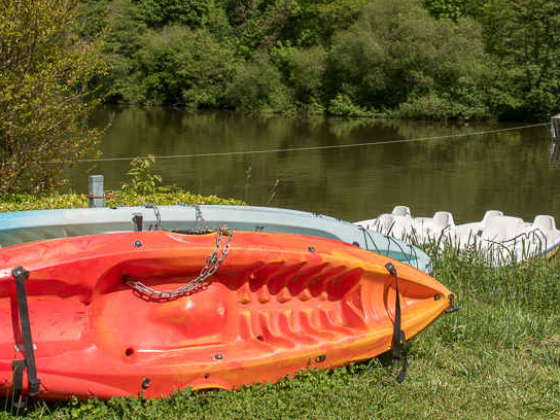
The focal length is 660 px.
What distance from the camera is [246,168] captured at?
2260cm

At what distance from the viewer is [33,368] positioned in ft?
11.1

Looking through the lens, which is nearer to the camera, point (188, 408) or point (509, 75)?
point (188, 408)

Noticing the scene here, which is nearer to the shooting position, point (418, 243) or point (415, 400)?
point (415, 400)

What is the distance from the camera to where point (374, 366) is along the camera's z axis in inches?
173

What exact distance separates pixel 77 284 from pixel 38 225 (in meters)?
0.84

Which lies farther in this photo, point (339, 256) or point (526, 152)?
point (526, 152)

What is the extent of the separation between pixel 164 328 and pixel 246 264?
63 centimetres

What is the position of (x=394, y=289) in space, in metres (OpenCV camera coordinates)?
(0.77, 0.53, 4.65)

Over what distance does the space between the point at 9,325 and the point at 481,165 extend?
2346 cm

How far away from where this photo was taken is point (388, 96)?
49025mm

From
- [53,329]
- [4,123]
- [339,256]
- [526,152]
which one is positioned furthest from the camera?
[526,152]

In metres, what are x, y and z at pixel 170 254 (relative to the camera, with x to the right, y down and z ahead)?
(-0.65, 0.26, 3.93)

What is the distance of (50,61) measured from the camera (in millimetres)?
7704

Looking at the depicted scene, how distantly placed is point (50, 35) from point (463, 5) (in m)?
52.4

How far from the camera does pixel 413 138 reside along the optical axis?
33.3 meters

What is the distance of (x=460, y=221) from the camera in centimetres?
1605

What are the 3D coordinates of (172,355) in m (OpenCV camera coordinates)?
(-0.63, 0.83, 3.90)

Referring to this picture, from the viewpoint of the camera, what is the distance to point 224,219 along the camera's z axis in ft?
16.5

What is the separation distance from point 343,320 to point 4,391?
2.15 m

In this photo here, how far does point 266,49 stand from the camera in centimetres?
6009

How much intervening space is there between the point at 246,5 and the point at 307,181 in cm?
6115

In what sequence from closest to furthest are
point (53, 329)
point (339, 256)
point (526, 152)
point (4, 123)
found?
point (53, 329), point (339, 256), point (4, 123), point (526, 152)
